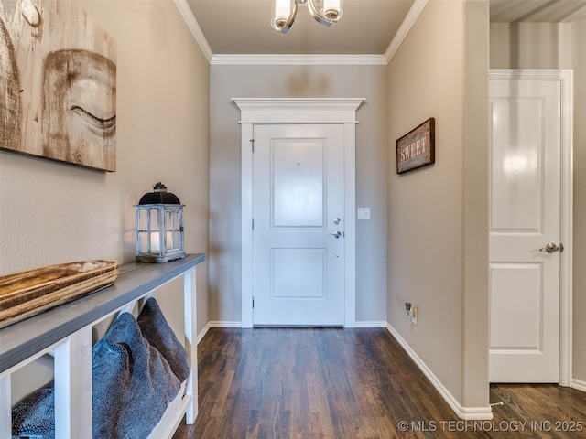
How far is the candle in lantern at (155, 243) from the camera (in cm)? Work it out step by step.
Opposite edges: (155, 231), (155, 253)
Physical size ~ 10.3 cm
Size in pixels = 253 - 231 = 22 px
Focal length ~ 270 px
Depth = focal length * physical size / size in pixels = 270 * 10.3 / 22 = 126.4 cm
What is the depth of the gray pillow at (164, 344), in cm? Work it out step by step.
Opposite edges: (142, 306), (185, 380)
Physical size ~ 37.4 cm
Size in pixels = sqrt((185 - 142)**2 + (380 - 306)**2) = 86 px
Depth = focal length * physical size / size in pixels = 270 * 37.4 / 86 = 117.4 cm
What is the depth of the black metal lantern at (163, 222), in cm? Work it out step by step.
Opposite edges: (159, 181), (160, 263)
Physical size ~ 39.1 cm
Size in pixels = sqrt((160 - 159)**2 + (263 - 181)**2) = 82 px
Depth = focal length * physical size / size in pixels = 270 * 39.1 / 82 = 128.7 cm
